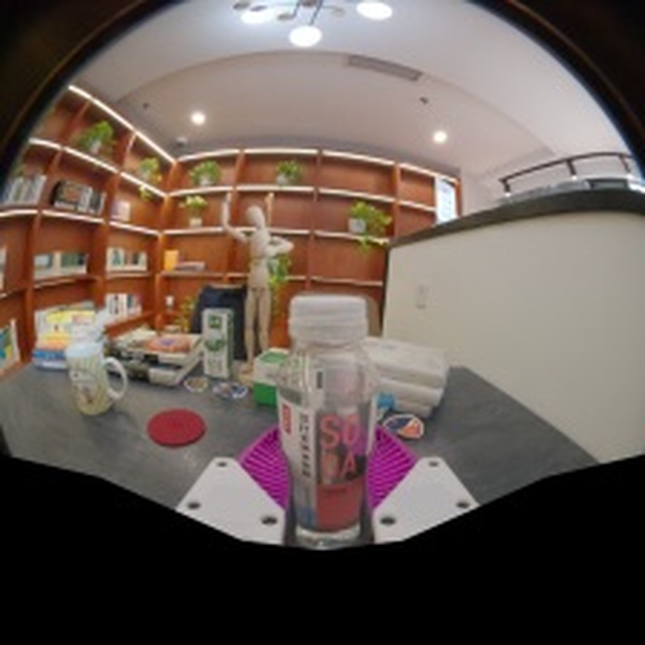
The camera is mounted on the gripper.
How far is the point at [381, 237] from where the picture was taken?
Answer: 2.34 meters.
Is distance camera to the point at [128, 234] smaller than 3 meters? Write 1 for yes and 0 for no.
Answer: 1
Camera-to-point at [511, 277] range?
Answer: 0.44 meters.
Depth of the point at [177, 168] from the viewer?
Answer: 1.98 meters.
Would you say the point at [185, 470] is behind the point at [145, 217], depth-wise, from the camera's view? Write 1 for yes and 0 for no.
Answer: 0
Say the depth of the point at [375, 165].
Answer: 2.25 meters.
